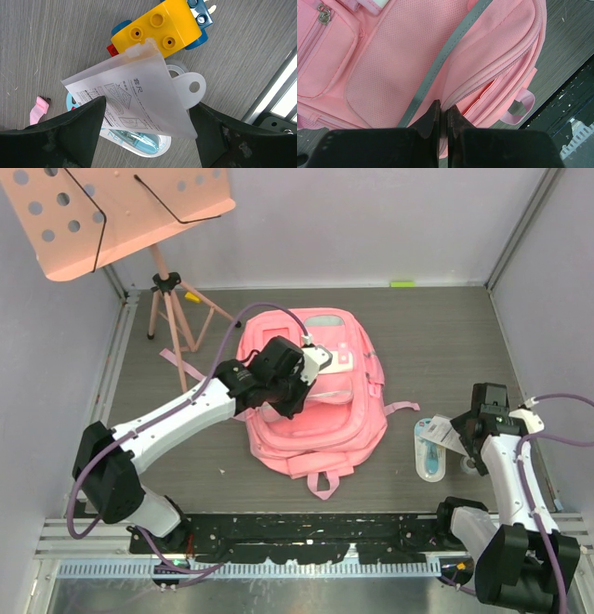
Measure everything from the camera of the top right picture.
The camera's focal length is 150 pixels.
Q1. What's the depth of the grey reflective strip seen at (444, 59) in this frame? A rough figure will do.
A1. The grey reflective strip seen at (444, 59) sits about 17 centimetres away.

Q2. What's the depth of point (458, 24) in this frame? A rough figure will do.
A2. Point (458, 24) sits about 15 centimetres away.

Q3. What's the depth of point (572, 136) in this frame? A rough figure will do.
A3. Point (572, 136) sits about 33 centimetres away.

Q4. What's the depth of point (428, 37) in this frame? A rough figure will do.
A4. Point (428, 37) sits about 17 centimetres away.

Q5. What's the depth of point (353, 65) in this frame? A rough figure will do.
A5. Point (353, 65) sits about 17 centimetres away.

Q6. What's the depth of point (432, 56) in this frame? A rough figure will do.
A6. Point (432, 56) sits about 18 centimetres away.

